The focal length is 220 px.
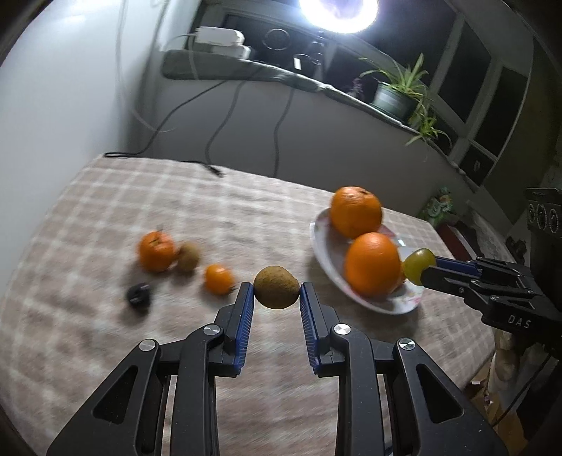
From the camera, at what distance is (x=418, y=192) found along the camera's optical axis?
0.80 meters

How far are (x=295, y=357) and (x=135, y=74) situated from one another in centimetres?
61.6

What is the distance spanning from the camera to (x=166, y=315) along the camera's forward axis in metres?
0.15

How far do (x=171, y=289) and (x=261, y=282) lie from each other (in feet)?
0.35

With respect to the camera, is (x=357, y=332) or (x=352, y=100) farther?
(x=352, y=100)

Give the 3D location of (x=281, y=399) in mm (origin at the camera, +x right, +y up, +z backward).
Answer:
(4, -128, -131)

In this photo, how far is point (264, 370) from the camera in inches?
5.73

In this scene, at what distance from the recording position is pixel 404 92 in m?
0.53

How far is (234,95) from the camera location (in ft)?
1.53

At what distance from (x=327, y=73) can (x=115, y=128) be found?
1.22 m

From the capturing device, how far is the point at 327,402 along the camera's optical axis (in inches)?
5.35

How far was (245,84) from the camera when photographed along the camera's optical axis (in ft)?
1.48

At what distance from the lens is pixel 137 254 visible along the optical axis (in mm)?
183

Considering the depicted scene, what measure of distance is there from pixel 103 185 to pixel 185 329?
23.8 centimetres

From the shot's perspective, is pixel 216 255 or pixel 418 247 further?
pixel 418 247

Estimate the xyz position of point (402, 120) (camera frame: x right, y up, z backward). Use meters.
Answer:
(0.444, 0.399, -0.598)

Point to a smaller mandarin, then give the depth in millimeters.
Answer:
[219,278], 183 millimeters

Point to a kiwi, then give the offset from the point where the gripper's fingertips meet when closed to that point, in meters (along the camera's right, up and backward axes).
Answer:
(276, 287), offset (0.000, 0.005, 0.014)

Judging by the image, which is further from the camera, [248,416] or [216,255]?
[216,255]

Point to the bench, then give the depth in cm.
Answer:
(105, 216), 19.7 cm
